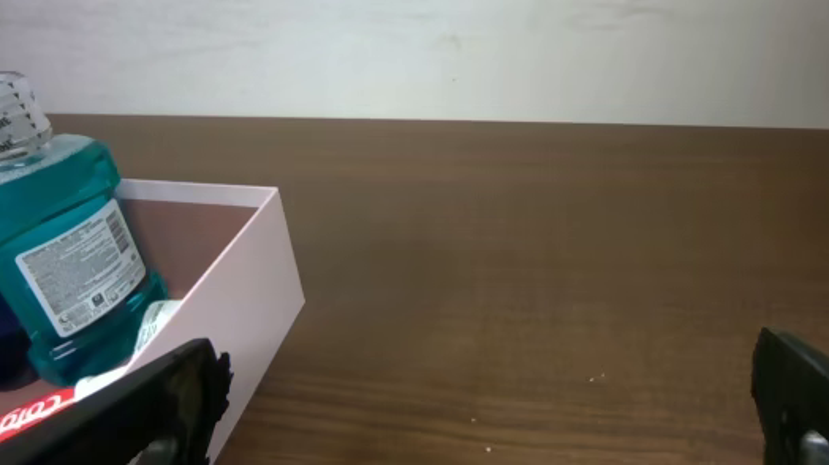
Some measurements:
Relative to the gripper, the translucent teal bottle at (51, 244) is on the left.
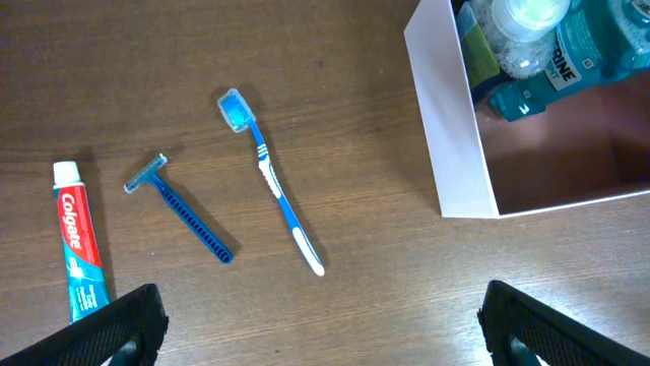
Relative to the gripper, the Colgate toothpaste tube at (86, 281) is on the left.
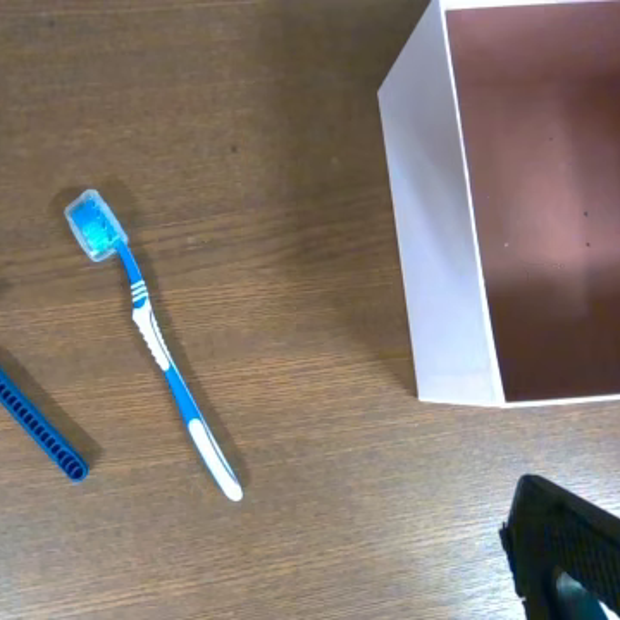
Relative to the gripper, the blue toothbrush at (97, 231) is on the left.
